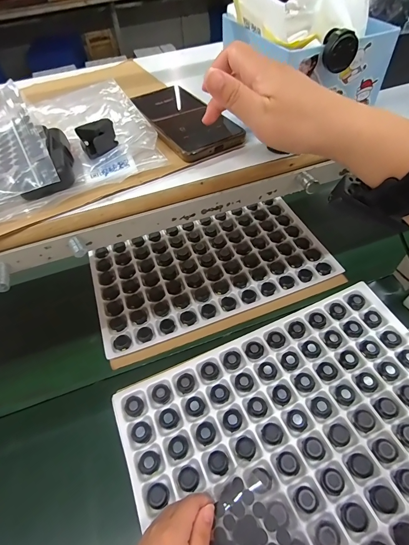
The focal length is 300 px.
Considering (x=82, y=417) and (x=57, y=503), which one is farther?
(x=82, y=417)

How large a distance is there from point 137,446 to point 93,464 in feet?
0.259

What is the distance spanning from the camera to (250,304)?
60.8cm

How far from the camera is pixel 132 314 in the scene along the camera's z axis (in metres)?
0.611

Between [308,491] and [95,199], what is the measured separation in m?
0.450

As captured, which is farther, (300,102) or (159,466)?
(159,466)

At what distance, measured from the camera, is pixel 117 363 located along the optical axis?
0.552 m

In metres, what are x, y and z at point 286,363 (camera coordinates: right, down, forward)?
(0.140, 0.155, 0.510)

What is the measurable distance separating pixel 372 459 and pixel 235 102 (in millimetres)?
480

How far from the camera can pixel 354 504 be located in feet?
1.276

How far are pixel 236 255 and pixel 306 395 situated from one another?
1.074 ft

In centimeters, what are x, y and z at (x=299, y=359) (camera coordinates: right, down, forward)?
(16.3, 14.8, 51.5)

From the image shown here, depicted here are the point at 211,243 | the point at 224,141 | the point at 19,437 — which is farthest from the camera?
the point at 211,243

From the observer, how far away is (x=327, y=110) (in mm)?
223

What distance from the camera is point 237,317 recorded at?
59.8 cm

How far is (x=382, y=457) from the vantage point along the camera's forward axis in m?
0.418

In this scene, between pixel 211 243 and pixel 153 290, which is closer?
pixel 153 290

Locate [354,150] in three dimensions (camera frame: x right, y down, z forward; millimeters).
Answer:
(113, -92, 227)

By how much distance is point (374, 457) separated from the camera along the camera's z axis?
0.418m

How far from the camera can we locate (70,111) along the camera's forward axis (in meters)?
0.369

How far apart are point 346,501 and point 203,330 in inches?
12.85

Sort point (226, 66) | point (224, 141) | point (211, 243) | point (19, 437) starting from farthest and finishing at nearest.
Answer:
point (211, 243) > point (19, 437) > point (224, 141) > point (226, 66)

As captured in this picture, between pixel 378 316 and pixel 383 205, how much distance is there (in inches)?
14.37
